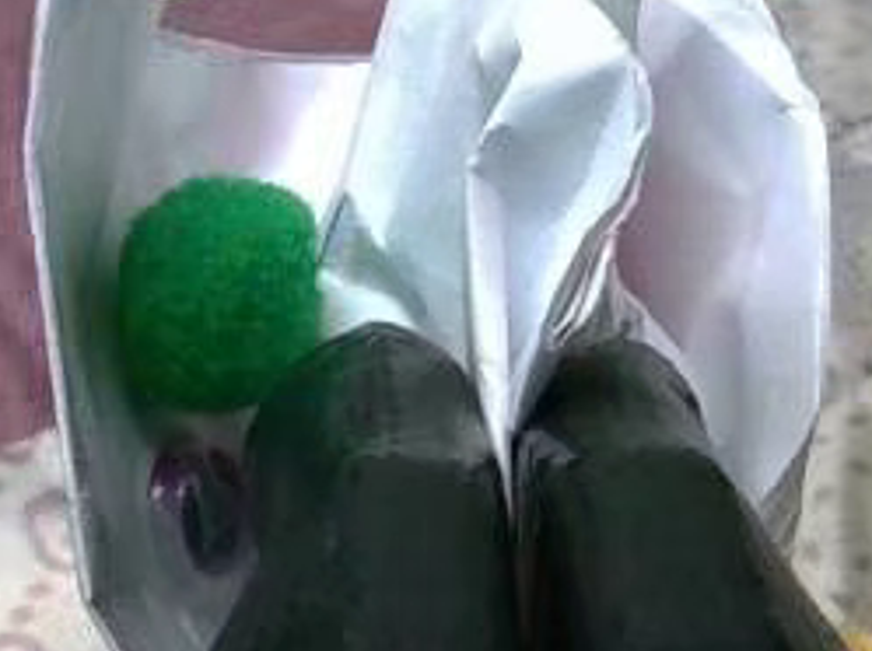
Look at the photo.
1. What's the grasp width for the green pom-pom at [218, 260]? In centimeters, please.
1.4 cm
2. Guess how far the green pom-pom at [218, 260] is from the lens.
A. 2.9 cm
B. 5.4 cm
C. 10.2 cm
C
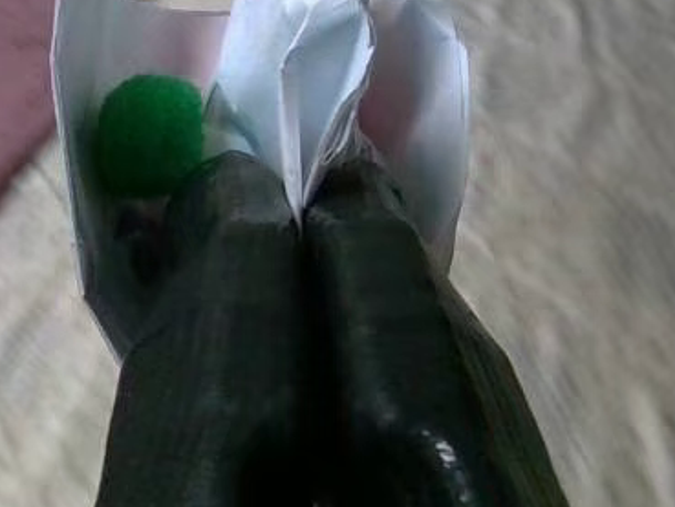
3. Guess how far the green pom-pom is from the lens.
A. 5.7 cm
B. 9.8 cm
B
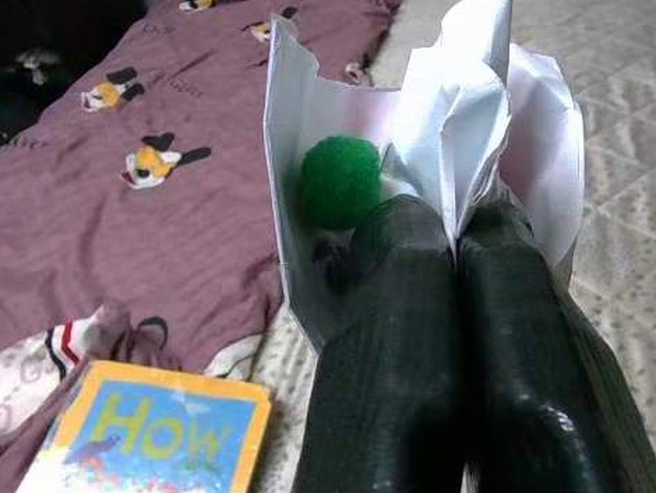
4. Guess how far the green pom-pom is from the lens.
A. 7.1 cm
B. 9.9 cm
B
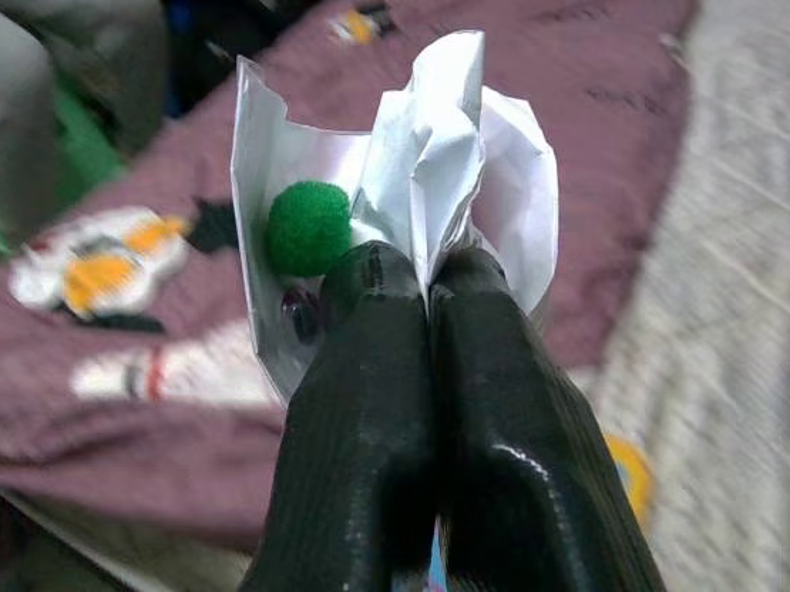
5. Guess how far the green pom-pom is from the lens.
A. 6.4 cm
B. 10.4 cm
B
